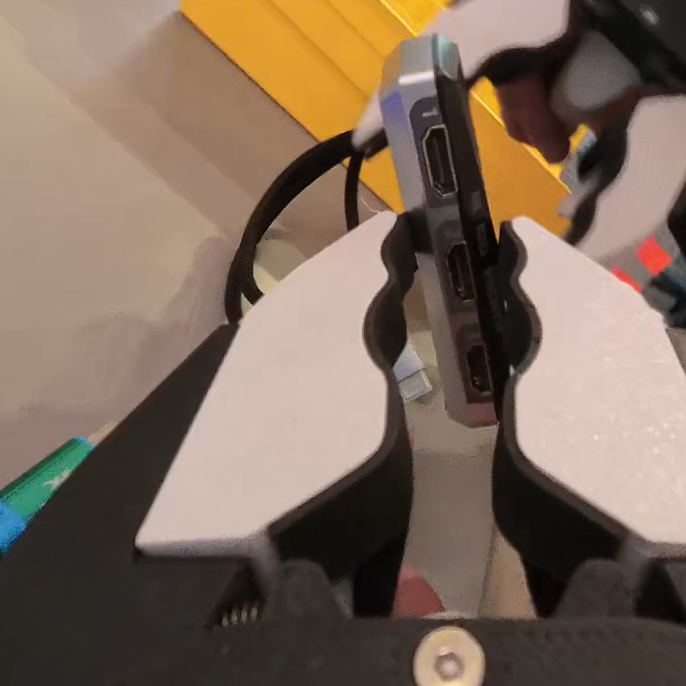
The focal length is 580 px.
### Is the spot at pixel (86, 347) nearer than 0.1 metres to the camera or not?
No.

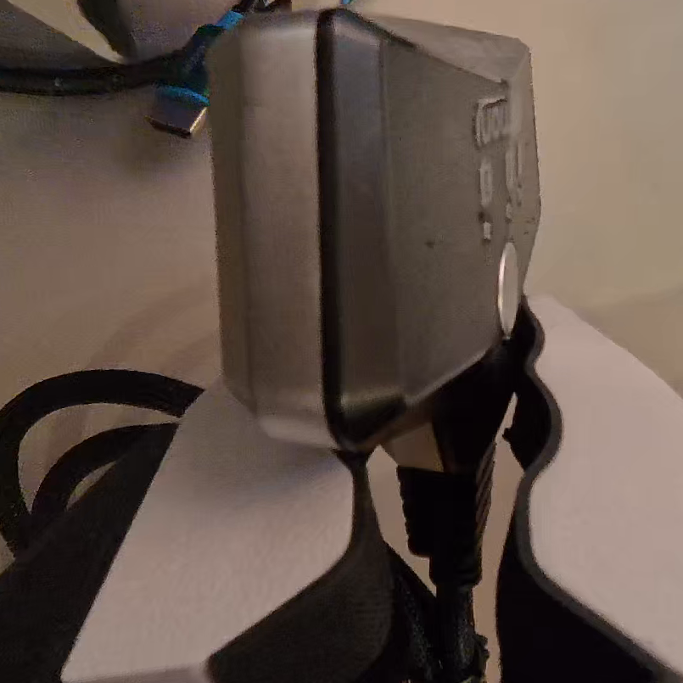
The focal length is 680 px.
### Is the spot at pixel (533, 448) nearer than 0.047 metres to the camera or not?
No.

